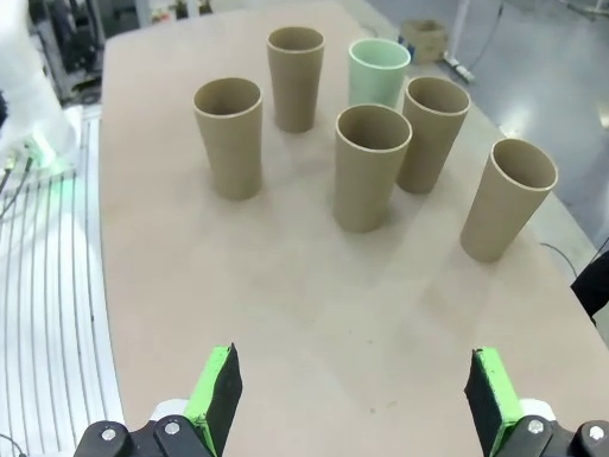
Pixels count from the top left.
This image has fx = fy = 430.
Between the cups seen at 372,165 and the spot at pixel 420,242, which is at greater depth? Answer in a sentence. Of the cups seen at 372,165 and the spot at pixel 420,242, the one farther from the camera is the spot at pixel 420,242.
Which object, the spot at pixel 519,50 or the spot at pixel 578,27, has more distance to the camera? Answer in a sentence. Measured from the camera, the farther of the spot at pixel 519,50 and the spot at pixel 578,27 is the spot at pixel 578,27.
Is the spot at pixel 37,222 or is the spot at pixel 448,143 the farther one from the camera? Answer in a sentence. Seen from the camera, of the spot at pixel 37,222 and the spot at pixel 448,143 the further one is the spot at pixel 37,222.
Could you estimate how far the spot at pixel 233,42 is from the camera? Answer in a sentence. The camera is separated from the spot at pixel 233,42 by 89.9 cm.
Looking at this photo, what's the depth of the spot at pixel 563,141? Answer in a sentence. The spot at pixel 563,141 appears at a camera distance of 215.7 cm.
